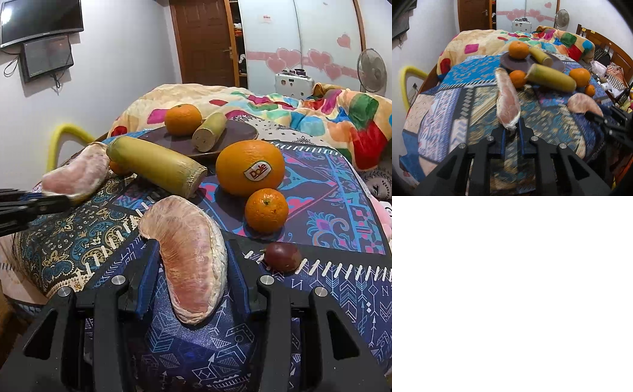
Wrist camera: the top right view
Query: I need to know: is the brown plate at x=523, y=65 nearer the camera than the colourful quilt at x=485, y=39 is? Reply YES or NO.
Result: YES
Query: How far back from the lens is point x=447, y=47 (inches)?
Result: approximately 18.7 in
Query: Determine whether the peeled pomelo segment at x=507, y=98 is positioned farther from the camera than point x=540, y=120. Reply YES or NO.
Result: NO
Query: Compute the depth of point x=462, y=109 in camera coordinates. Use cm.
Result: approximately 15.2 cm
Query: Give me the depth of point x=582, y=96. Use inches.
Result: approximately 5.8 in
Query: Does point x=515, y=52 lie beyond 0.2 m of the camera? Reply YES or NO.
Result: YES
